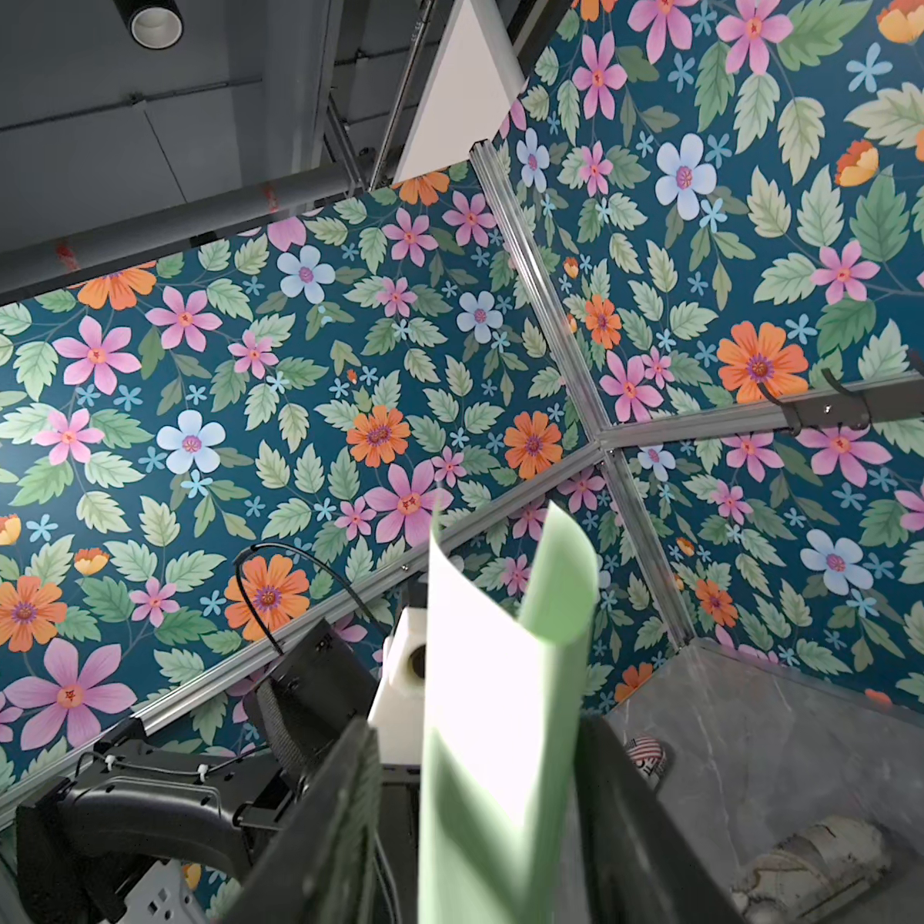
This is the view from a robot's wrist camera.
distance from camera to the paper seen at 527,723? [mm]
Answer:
around 76 millimetres
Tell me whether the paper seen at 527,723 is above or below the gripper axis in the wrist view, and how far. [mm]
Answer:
up 21 millimetres
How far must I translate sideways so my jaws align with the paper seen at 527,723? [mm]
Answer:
right 9 millimetres
